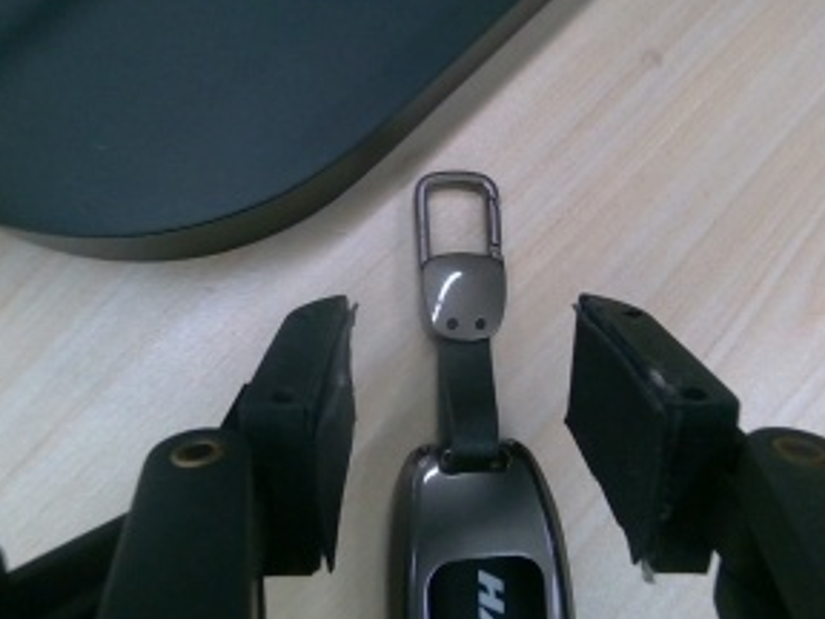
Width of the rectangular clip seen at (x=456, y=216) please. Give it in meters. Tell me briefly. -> The rectangular clip seen at (x=456, y=216) is approximately 0.021 meters in width.
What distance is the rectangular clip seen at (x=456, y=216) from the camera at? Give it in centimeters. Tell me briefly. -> The distance from the camera to the rectangular clip seen at (x=456, y=216) is 15.9 centimeters.
